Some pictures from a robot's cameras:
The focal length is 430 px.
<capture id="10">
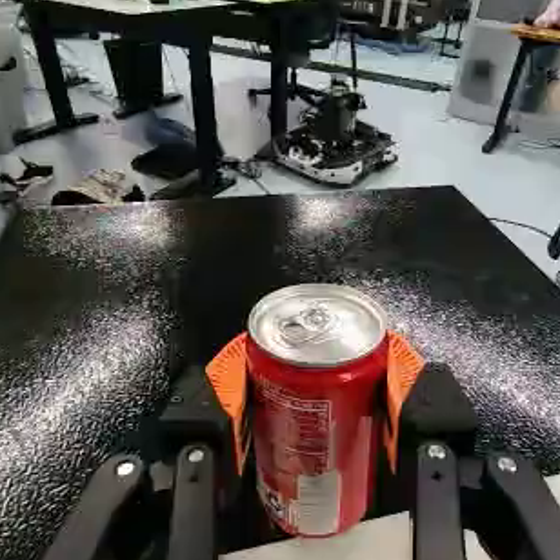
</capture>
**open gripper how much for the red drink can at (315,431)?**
Approximately 0.048 metres.

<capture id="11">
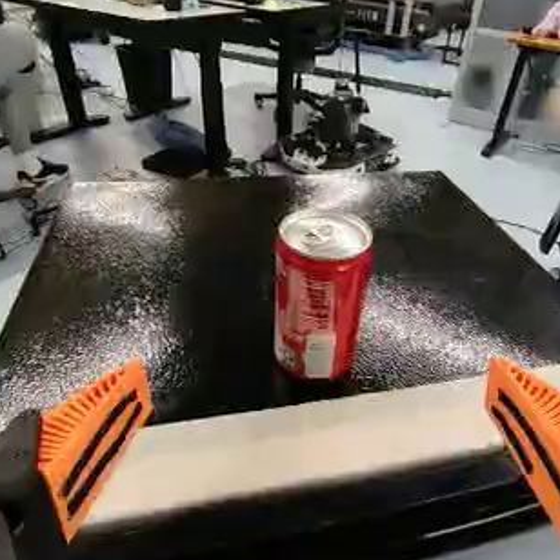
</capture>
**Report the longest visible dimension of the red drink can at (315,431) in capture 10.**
close to 0.110 metres

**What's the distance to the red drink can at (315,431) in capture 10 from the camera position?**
Estimated at 0.165 metres.

